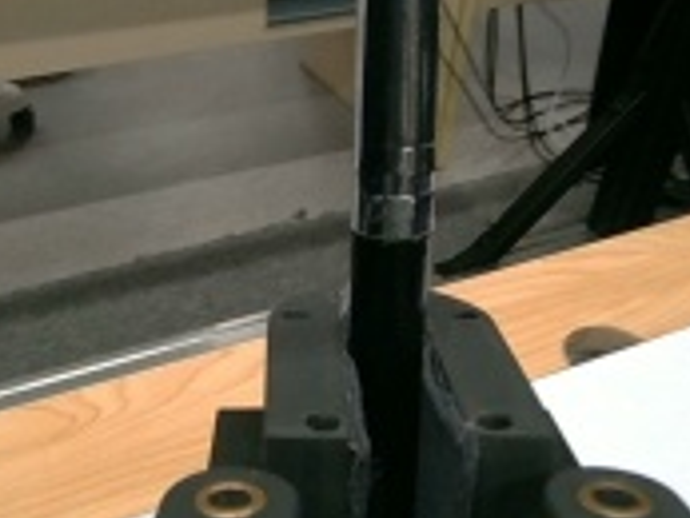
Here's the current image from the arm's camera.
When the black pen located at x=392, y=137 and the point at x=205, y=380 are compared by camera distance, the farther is the point at x=205, y=380.
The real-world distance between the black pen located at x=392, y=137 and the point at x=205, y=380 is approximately 13 inches.
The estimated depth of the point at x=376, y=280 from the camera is 4 inches.
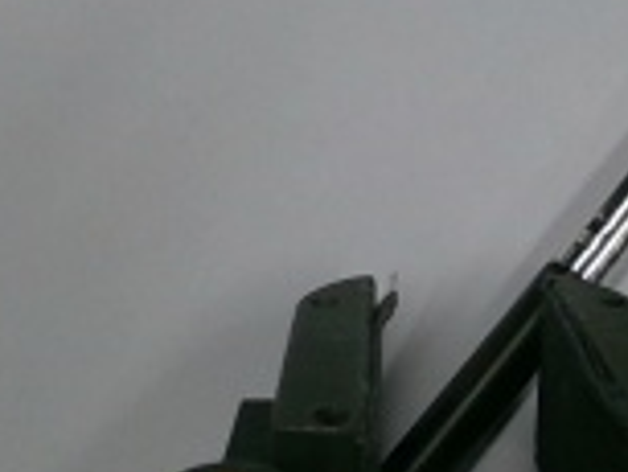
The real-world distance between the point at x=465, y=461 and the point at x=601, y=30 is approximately 3 inches.
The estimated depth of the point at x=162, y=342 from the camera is 5 inches.
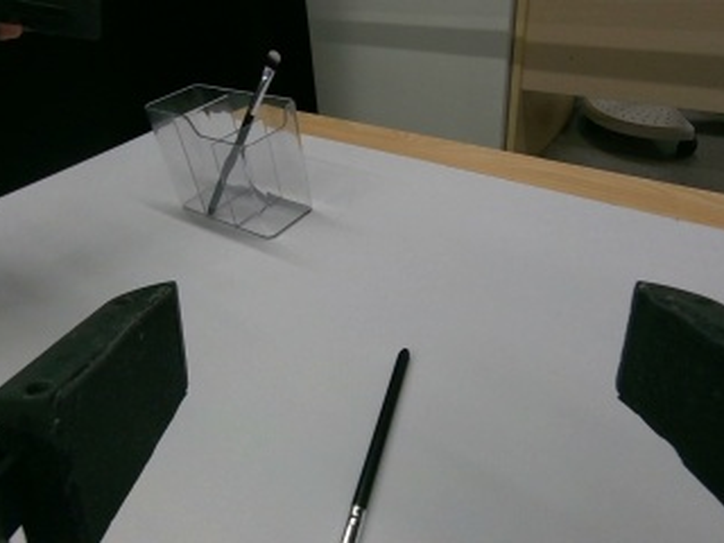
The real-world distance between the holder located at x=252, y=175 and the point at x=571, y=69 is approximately 50 inches.
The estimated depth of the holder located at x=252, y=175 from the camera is 15 inches.
